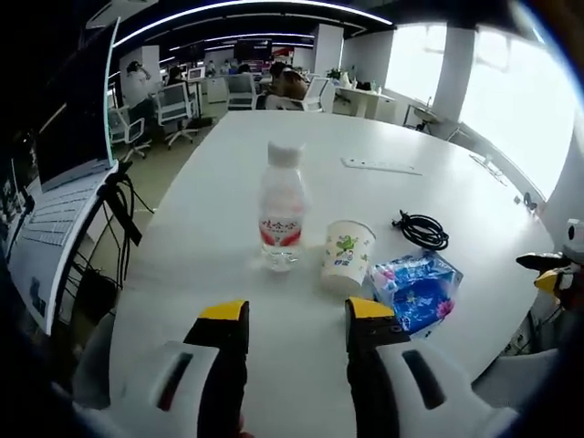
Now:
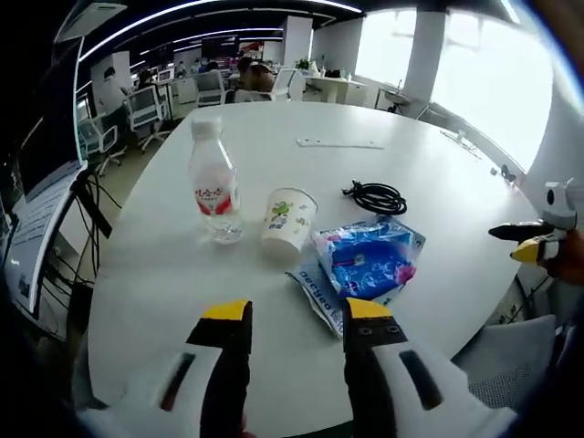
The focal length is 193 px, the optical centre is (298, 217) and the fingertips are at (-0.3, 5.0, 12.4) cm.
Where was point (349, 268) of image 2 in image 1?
[402, 304]
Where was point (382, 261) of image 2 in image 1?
[427, 297]
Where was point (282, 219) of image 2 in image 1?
[348, 255]
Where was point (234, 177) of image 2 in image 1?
[308, 210]
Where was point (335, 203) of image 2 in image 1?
[385, 234]
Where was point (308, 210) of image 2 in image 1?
[370, 245]
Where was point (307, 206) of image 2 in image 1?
[369, 241]
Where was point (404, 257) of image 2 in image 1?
[446, 294]
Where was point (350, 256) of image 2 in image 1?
[404, 293]
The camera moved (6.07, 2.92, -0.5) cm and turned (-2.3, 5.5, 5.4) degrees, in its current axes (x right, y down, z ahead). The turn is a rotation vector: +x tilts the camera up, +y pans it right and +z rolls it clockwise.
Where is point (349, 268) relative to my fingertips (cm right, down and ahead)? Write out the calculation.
In image 1: (402, 304)
Lens distortion: too large to triangulate
Estimated depth ~ 22.5 cm
Right of the camera ~ 6.4 cm
Down from the camera ~ 6.3 cm
Offset = (right, down, depth) - fingertips = (6.4, 6.3, 22.5) - (-0.3, 5.0, 12.4) = (6.7, 1.3, 10.1) cm
Would closing now pinch that exact spot? no
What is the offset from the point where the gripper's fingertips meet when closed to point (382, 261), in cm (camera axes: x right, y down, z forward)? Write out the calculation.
In image 1: (427, 297)
Lens distortion: too large to triangulate
Estimated depth ~ 24.0 cm
Right of the camera ~ 11.5 cm
Down from the camera ~ 6.0 cm
Offset = (right, down, depth) - fingertips = (11.5, 6.0, 24.0) - (-0.3, 5.0, 12.4) = (11.8, 1.0, 11.6) cm
Would closing now pinch that exact spot? no
